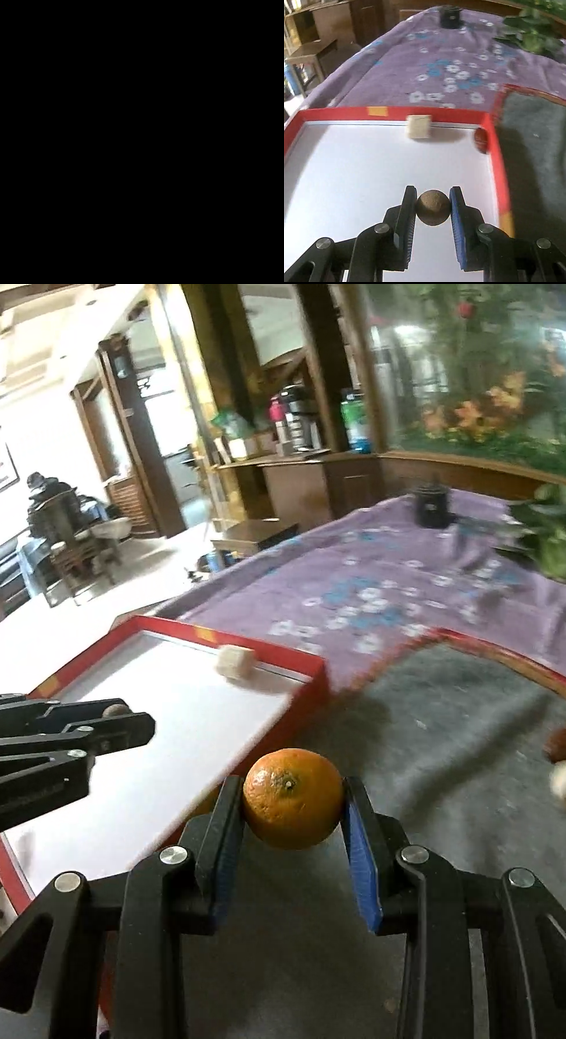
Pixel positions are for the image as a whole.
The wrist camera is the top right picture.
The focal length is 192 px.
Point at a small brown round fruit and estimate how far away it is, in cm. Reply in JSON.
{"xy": [433, 208], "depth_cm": 10.6}
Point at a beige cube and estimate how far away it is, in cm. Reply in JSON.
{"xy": [419, 127], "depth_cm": 20.8}
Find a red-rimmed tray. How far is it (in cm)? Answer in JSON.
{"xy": [494, 143], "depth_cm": 19.0}
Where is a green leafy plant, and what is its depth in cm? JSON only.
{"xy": [531, 31], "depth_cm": 34.6}
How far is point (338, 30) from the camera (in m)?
1.189
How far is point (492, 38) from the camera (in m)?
0.423
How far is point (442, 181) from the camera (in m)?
0.187
